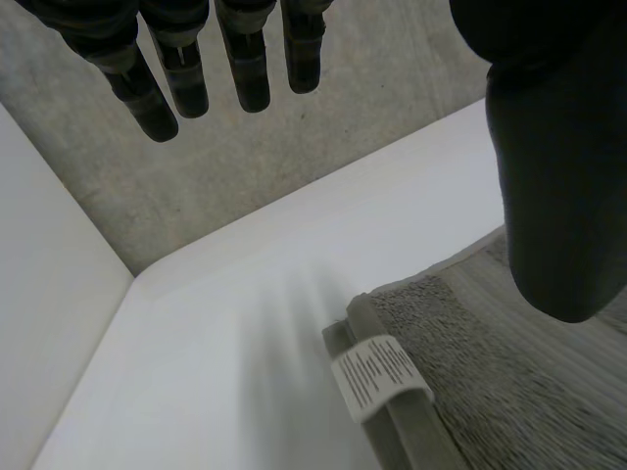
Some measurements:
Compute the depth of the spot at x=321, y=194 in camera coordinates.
54.5 cm.
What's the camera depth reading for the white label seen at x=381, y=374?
17.0 cm.
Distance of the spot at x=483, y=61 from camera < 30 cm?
No.
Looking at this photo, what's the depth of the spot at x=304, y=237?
43.9 cm.
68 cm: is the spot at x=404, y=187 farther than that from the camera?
No.
